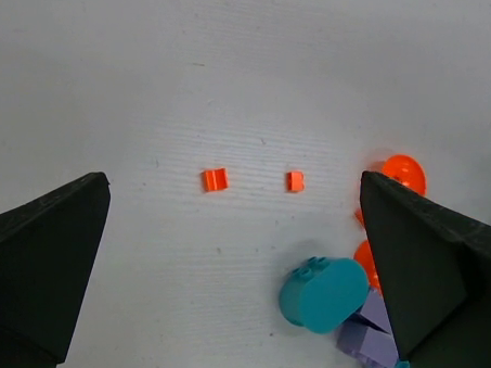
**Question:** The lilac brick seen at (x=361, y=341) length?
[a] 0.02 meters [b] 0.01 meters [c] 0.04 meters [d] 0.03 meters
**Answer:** [c] 0.04 meters

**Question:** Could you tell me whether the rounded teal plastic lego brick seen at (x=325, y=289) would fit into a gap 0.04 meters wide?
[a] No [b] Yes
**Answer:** [a] No

